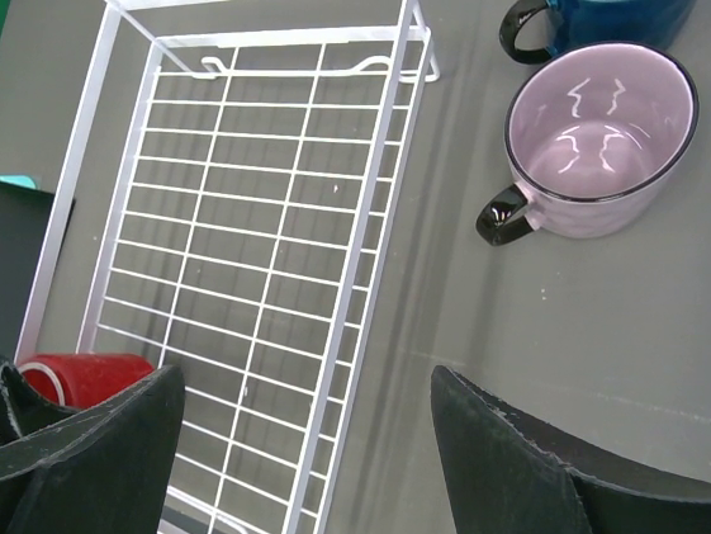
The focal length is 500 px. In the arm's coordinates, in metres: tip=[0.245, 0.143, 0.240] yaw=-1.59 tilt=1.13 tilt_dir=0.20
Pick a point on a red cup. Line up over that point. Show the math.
Red cup: pixel (75, 379)
Spot straight below the gripper: (445, 398)
Gap right in the image ≈ -0.238 m
Gap up in the image ≈ 0.011 m
Image right, in the arm's axes = (cos(yaw), sin(yaw)) = (cos(-1.59), sin(-1.59)) = (-0.019, -1.000)
Image up, in the arm's axes = (-sin(yaw), cos(yaw)) = (1.000, -0.019)
Move = gap right × image right + gap up × image up = -0.238 × (-0.019, -1.000) + 0.011 × (1.000, -0.019) = (0.016, 0.238) m
Target = tip + move = (0.245, 0.143) + (0.016, 0.238) = (0.261, 0.381) m
Distance to move = √(0.016² + 0.238²) = 0.239 m
Lined up before moving (within 0.02 m)? 0.239 ≥ 0.02, so no
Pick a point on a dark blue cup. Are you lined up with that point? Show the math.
Dark blue cup: pixel (582, 22)
Spot straight below the gripper: (445, 398)
Gap right in the image ≈ 0.104 m
Gap up in the image ≈ 0.214 m
Image right, in the arm's axes = (cos(yaw), sin(yaw)) = (cos(-1.59), sin(-1.59)) = (-0.019, -1.000)
Image up, in the arm's axes = (-sin(yaw), cos(yaw)) = (1.000, -0.019)
Move = gap right × image right + gap up × image up = 0.104 × (-0.019, -1.000) + 0.214 × (1.000, -0.019) = (0.212, -0.108) m
Target = tip + move = (0.245, 0.143) + (0.212, -0.108) = (0.457, 0.035) m
Distance to move = √(0.212² + (-0.108)²) = 0.238 m
Lined up (within 0.02 m)? 0.238 ≥ 0.02, so no
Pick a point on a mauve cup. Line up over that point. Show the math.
Mauve cup: pixel (602, 123)
Spot straight below the gripper: (445, 398)
Gap right in the image ≈ 0.116 m
Gap up in the image ≈ 0.179 m
Image right, in the arm's axes = (cos(yaw), sin(yaw)) = (cos(-1.59), sin(-1.59)) = (-0.019, -1.000)
Image up, in the arm's axes = (-sin(yaw), cos(yaw)) = (1.000, -0.019)
Move = gap right × image right + gap up × image up = 0.116 × (-0.019, -1.000) + 0.179 × (1.000, -0.019) = (0.177, -0.119) m
Target = tip + move = (0.245, 0.143) + (0.177, -0.119) = (0.422, 0.024) m
Distance to move = √(0.177² + (-0.119)²) = 0.213 m
Lined up before moving (within 0.02 m)? 0.213 ≥ 0.02, so no
